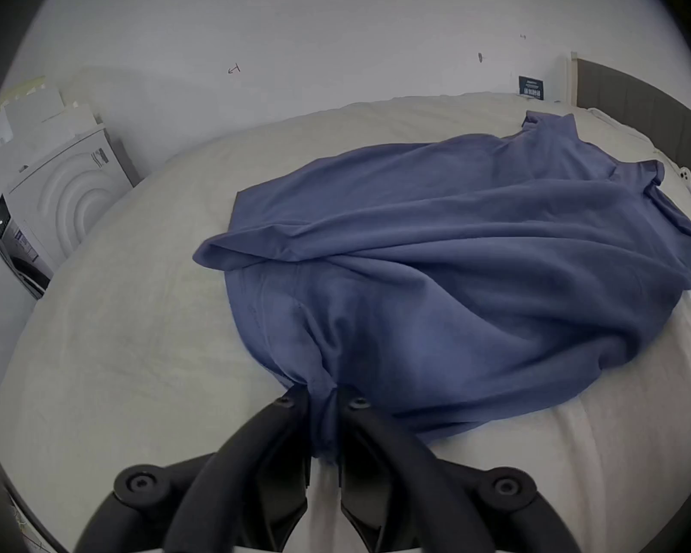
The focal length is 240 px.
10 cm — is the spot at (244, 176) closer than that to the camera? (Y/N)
N
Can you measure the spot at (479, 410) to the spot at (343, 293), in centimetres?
about 9.1 cm
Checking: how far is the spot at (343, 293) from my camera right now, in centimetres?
about 13.1 cm
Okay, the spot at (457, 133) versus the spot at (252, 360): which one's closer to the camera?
the spot at (252, 360)
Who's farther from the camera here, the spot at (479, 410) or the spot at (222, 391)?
the spot at (222, 391)
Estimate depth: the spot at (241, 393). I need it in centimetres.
about 10.9 cm
